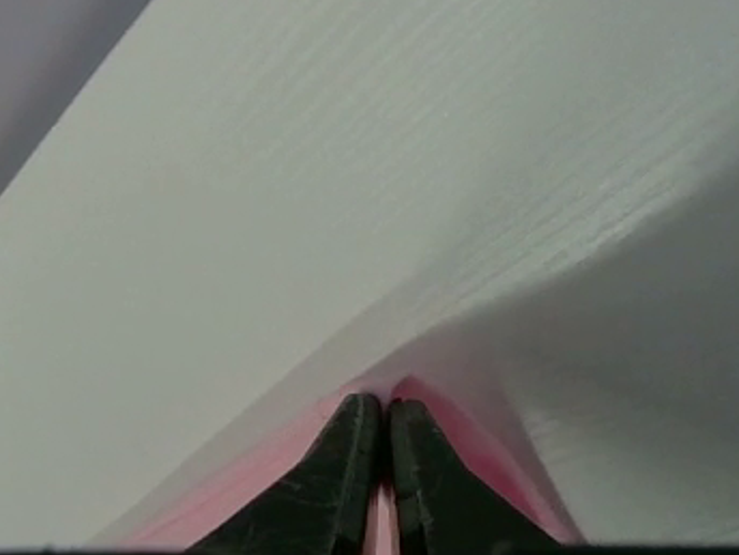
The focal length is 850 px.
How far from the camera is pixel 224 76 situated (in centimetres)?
18.3

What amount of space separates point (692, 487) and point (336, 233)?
0.083 meters

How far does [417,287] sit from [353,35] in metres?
0.050

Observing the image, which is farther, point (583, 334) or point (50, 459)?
point (50, 459)

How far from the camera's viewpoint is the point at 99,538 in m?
0.243

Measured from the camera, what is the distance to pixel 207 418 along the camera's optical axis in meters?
0.207

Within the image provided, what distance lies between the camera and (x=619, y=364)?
14.6 cm

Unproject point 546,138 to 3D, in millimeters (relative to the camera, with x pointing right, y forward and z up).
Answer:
(31, 145, 24)

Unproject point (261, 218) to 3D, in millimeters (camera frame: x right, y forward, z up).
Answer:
(-23, 185, 13)

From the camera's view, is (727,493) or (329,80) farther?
(329,80)

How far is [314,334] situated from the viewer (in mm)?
183

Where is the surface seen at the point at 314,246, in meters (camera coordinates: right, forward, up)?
(-0.011, 0.178, 0.006)

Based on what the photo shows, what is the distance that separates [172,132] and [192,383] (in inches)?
2.38

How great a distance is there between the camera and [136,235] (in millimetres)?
209

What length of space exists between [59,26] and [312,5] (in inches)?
2.70

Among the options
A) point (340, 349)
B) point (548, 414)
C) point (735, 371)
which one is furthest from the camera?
point (340, 349)

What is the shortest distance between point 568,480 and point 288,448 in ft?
0.220

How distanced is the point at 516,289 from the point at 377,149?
39 mm

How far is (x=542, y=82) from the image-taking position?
14.4 centimetres

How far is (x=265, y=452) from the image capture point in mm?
199

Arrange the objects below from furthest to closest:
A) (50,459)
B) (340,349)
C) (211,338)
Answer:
(50,459) → (211,338) → (340,349)

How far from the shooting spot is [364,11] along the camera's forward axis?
16.1 centimetres
